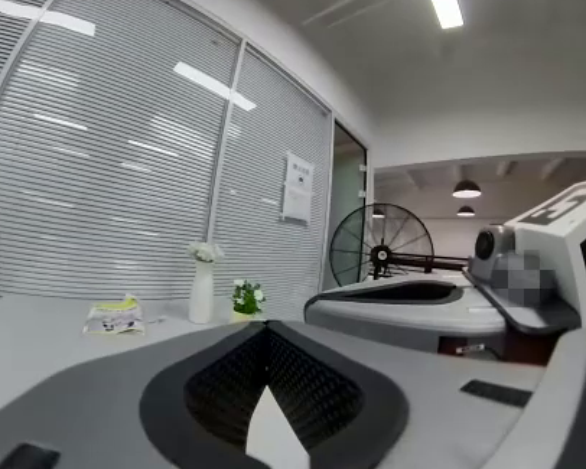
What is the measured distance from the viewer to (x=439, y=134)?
90.80 inches

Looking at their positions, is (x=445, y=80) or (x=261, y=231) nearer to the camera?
(x=261, y=231)

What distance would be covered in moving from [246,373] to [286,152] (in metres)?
1.64

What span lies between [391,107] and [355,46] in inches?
38.73

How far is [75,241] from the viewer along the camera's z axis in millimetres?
650

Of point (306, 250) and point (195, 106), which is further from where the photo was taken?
point (306, 250)

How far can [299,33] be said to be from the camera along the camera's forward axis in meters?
1.62

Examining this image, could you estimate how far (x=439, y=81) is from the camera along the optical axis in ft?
7.32

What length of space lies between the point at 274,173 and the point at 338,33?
2.21m

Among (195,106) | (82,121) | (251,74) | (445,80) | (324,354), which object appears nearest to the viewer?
(324,354)

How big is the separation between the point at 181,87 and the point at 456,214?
168.93 inches

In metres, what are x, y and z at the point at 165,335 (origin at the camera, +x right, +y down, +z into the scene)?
(-0.405, 0.342, 0.613)

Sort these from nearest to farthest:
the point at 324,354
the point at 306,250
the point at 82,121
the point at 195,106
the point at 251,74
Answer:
the point at 324,354 → the point at 82,121 → the point at 195,106 → the point at 251,74 → the point at 306,250

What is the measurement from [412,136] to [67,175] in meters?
3.33

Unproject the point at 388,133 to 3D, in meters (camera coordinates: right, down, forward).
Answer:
(1.358, -1.360, 2.723)

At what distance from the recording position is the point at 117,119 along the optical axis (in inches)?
28.16

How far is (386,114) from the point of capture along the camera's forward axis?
9.010 ft

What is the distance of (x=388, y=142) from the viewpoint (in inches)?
107.31

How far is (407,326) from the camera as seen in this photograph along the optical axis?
0.09 meters

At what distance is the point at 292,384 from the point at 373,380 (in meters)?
0.04

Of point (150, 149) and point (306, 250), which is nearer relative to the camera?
point (150, 149)

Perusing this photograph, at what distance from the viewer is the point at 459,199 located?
3.35m

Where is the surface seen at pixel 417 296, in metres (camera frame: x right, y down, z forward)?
(0.086, 0.044, 0.142)
